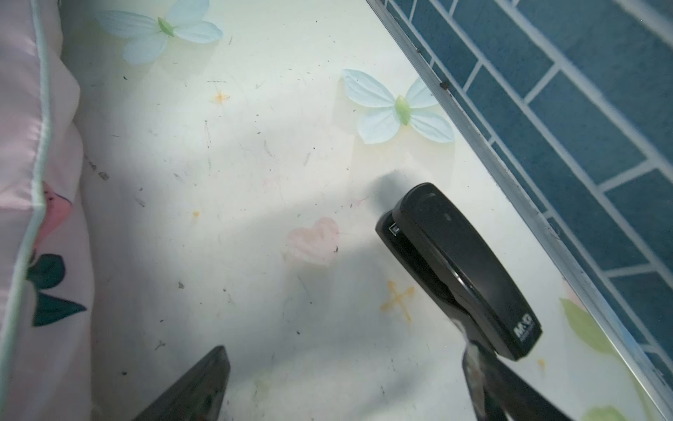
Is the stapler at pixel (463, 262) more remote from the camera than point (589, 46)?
Nope
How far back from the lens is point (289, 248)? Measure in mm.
Approximately 169 millimetres
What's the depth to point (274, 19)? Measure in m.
Approximately 0.263 metres
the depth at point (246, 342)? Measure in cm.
Approximately 14.5 centimetres
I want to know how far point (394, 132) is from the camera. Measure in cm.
Approximately 21.8 centimetres
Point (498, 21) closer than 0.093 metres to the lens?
Nope
